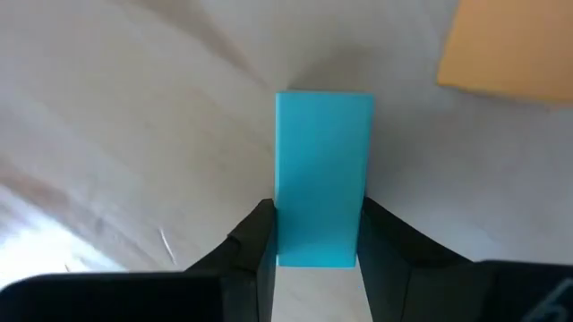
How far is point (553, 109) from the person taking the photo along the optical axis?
0.09 m

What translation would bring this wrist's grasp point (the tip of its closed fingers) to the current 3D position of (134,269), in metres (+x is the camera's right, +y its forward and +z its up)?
(-0.076, 0.014, -0.026)

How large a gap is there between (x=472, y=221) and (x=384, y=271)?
47mm

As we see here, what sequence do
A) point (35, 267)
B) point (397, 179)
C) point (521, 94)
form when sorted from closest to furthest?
point (521, 94)
point (397, 179)
point (35, 267)

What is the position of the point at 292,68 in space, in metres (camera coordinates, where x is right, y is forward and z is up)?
(0.001, 0.091, 0.030)

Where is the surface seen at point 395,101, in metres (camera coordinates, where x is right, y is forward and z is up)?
(0.034, 0.091, 0.020)

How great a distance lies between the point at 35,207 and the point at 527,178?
18.6 centimetres

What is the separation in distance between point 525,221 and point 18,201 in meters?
0.20

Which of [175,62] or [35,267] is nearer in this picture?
[175,62]

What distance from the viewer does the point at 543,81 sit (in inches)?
2.89

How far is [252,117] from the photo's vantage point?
98 millimetres

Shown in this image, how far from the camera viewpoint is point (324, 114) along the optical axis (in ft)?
0.28

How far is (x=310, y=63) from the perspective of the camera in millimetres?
90

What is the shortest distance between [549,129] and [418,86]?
0.04 metres

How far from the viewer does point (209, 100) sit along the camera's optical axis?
0.10 m

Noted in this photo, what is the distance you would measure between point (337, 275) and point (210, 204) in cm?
5.6

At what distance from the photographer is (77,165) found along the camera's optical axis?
0.363 feet

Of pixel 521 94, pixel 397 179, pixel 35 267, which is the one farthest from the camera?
pixel 35 267

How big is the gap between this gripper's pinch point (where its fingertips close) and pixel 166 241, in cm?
6.1

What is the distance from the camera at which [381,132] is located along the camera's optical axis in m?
0.10

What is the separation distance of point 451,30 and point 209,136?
0.08 m

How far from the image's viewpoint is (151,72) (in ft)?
0.32

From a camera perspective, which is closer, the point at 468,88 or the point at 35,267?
the point at 468,88

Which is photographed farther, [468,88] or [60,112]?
[60,112]

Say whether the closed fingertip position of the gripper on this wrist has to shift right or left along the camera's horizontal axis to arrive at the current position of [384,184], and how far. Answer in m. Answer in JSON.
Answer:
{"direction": "right", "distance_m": 0.023}

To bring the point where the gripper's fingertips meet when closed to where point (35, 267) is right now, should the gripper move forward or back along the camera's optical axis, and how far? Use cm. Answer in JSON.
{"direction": "forward", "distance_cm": 1.9}

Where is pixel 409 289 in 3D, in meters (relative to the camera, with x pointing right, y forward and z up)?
(0.027, 0.064, -0.028)
